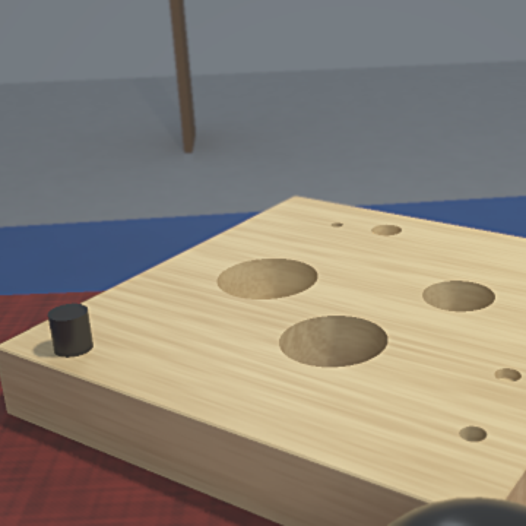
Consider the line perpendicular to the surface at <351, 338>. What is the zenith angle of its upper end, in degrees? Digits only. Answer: 90
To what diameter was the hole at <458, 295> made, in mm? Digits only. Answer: 23
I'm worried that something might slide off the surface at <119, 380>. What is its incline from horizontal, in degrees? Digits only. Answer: 1
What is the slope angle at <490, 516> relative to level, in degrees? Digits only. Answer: 11
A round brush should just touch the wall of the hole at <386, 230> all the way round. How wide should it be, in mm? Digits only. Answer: 12
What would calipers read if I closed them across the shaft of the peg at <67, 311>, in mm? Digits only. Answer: 11
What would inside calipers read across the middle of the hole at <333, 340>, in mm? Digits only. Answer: 32
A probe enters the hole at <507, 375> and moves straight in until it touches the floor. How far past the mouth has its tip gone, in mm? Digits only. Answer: 3
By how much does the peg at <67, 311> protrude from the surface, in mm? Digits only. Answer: 12
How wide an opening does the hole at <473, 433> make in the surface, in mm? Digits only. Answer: 7
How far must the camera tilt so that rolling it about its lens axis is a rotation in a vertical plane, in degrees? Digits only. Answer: 23
